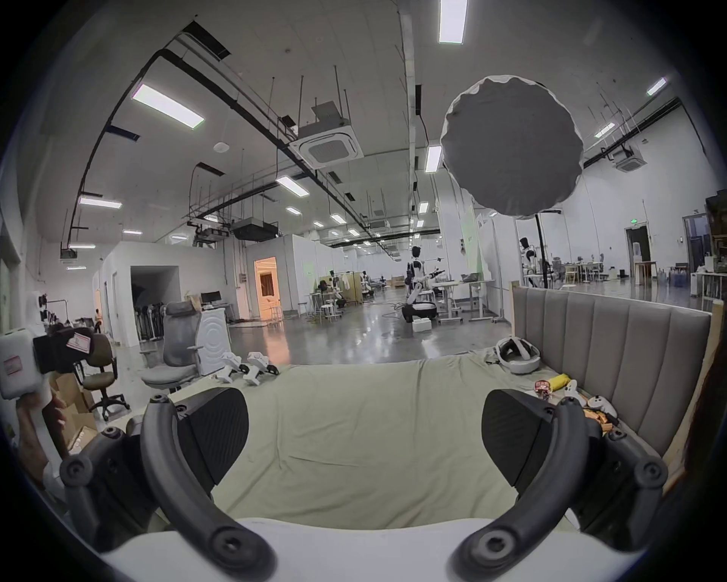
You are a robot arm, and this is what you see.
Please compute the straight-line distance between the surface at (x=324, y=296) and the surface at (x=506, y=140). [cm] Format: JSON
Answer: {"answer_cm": 671}
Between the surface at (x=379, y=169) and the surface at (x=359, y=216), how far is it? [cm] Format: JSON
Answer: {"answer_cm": 220}
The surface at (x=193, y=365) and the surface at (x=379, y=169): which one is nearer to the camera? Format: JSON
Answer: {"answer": "surface at (x=193, y=365)"}
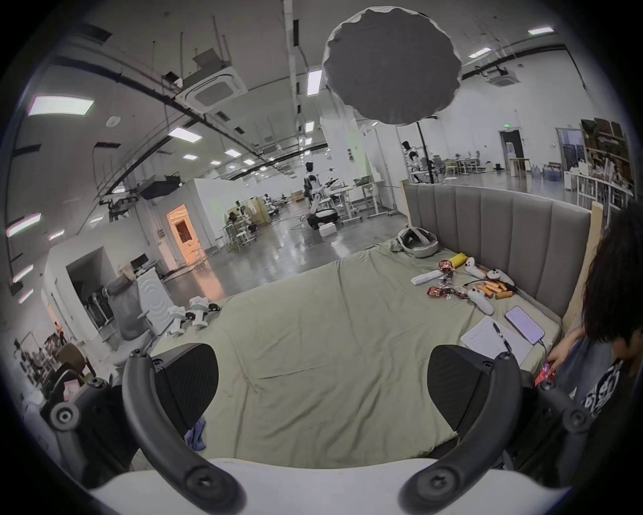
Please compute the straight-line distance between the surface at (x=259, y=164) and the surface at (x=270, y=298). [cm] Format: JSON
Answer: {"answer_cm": 797}
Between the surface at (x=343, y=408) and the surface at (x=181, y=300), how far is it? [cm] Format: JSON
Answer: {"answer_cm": 401}
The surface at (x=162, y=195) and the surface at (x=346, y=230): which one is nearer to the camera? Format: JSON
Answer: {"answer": "surface at (x=346, y=230)"}
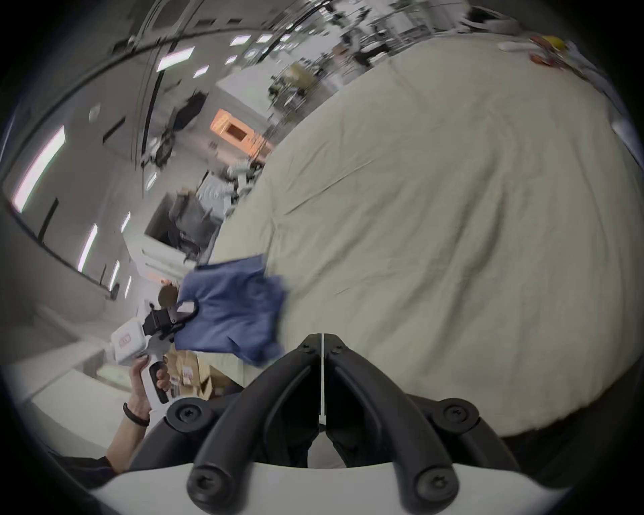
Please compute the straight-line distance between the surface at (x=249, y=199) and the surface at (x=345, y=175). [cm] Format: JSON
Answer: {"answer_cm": 73}
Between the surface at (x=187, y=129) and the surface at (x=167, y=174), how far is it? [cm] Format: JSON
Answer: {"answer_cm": 194}
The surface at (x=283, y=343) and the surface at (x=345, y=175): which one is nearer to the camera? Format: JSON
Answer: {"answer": "surface at (x=283, y=343)"}
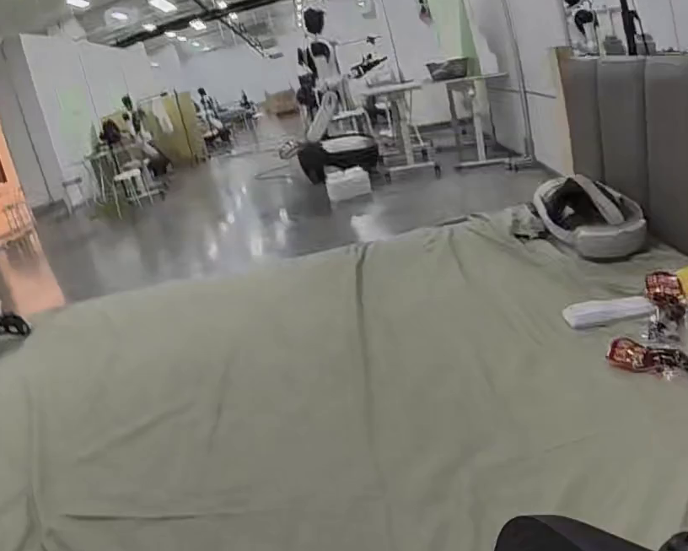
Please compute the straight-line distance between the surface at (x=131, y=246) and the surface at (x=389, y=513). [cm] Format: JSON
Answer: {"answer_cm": 390}
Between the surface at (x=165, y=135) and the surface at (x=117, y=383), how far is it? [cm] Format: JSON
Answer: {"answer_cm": 719}
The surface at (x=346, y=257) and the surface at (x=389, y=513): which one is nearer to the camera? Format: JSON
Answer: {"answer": "surface at (x=389, y=513)"}
